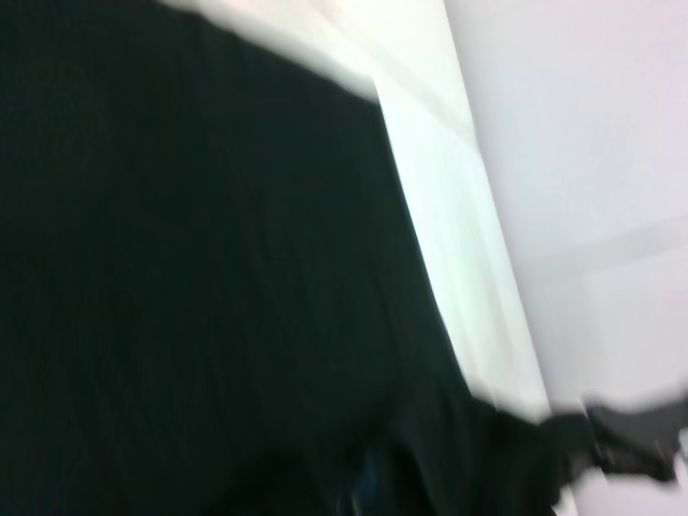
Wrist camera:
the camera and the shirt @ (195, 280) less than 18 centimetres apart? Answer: No
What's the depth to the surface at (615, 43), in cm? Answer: 84.4
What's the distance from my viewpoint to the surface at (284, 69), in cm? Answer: 45.4
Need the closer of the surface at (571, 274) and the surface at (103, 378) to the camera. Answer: surface at (103, 378)
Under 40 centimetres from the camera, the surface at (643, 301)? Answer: No
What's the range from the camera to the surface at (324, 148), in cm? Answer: 47.5
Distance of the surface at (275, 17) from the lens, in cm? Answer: 46.4
